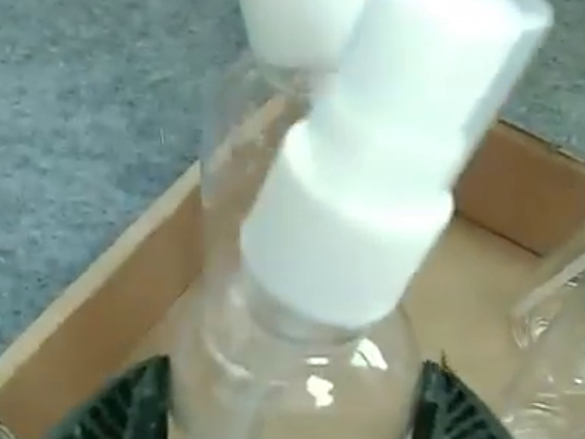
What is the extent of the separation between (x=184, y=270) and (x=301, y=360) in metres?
0.111

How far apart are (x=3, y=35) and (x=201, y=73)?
0.270 feet

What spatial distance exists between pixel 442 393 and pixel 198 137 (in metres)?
0.169

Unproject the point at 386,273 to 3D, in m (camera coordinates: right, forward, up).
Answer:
(0.012, 0.091, -0.007)

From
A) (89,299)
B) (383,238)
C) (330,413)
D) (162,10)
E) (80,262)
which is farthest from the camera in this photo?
(162,10)

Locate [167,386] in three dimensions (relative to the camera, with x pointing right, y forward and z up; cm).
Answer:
(-2.0, 11.1, -2.7)

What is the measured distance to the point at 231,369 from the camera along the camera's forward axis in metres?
0.102

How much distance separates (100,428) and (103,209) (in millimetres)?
147

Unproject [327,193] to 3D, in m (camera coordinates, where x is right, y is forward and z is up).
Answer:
(0.004, 0.085, 0.003)

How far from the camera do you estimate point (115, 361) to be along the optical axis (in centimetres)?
19.3

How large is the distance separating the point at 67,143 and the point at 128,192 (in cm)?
3.2

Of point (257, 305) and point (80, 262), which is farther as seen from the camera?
point (80, 262)

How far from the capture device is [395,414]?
0.370 ft

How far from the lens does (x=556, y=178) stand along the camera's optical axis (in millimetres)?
215

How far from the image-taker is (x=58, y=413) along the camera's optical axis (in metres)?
0.176

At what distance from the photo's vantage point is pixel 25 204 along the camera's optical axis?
23.2 cm

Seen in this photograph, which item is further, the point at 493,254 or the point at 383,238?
the point at 493,254

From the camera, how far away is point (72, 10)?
0.296 meters

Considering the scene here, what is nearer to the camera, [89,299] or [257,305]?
[257,305]

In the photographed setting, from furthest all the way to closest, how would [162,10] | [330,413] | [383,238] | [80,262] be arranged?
1. [162,10]
2. [80,262]
3. [330,413]
4. [383,238]

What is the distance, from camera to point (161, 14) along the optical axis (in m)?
0.300

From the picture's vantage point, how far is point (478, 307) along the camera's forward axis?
0.227 meters

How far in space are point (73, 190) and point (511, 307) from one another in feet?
0.493
